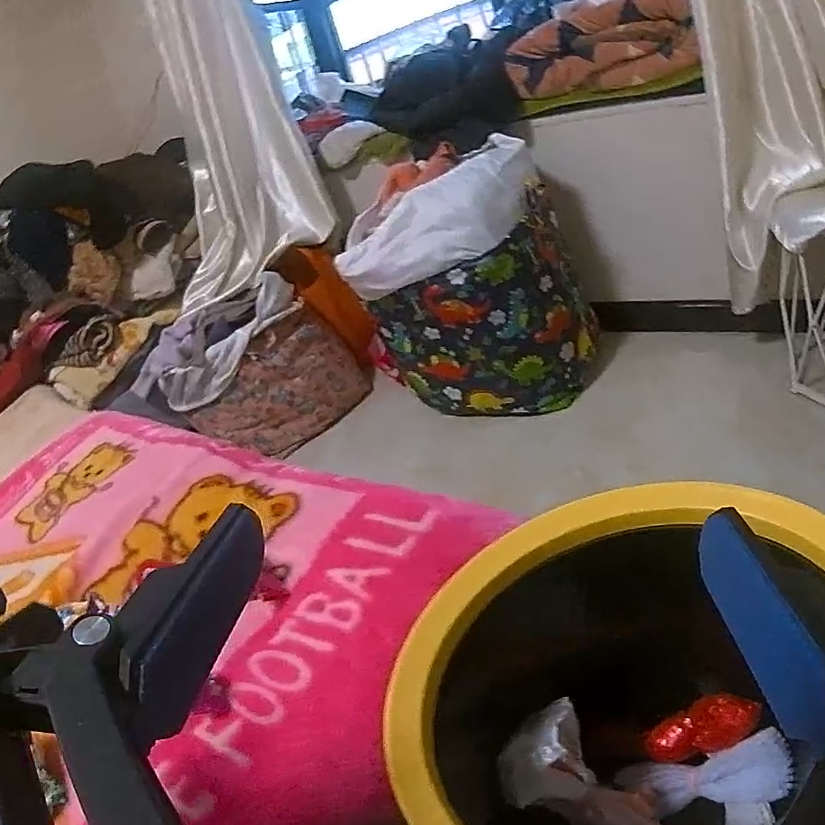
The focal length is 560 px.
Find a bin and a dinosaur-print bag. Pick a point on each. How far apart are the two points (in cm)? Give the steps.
Bin: pixel (589, 603), depth ≈ 34.3 cm
Dinosaur-print bag: pixel (498, 335), depth ≈ 124.3 cm
Offset in the image plane ≈ 21.8 cm
Depth offset = 124.3 - 34.3 = 90.0 cm
Straight-line distance = √(offset in the image plane² + depth offset²) = √(21.8² + 90.0²) = 92.6 cm
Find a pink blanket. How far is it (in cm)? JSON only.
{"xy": [285, 772], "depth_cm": 24.2}
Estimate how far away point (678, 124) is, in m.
1.182
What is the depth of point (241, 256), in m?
1.714
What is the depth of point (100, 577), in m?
0.412
